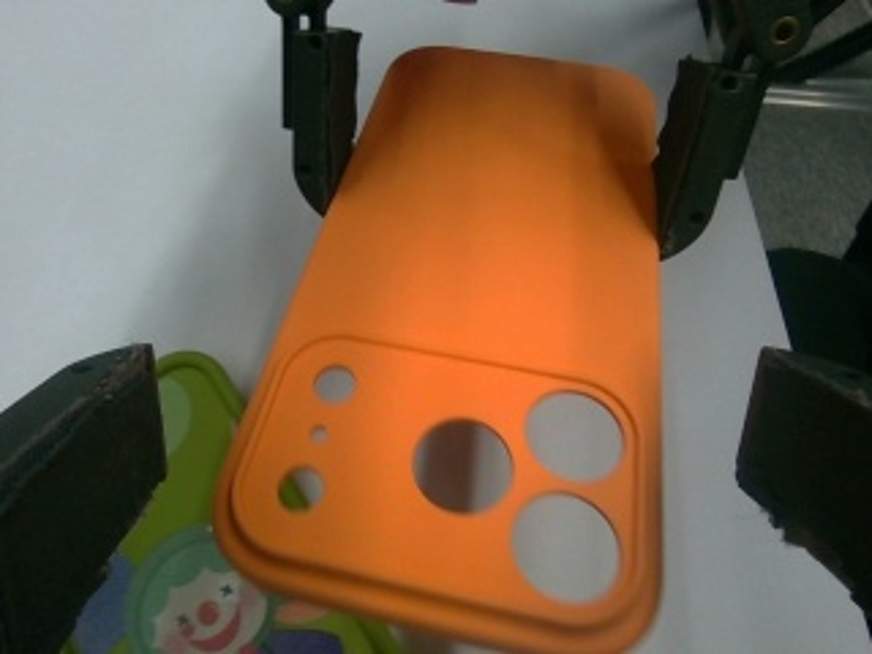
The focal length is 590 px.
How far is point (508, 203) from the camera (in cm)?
14.1
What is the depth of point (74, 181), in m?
0.255
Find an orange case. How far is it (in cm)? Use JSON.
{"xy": [475, 298], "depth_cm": 12.5}
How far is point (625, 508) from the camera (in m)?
0.101
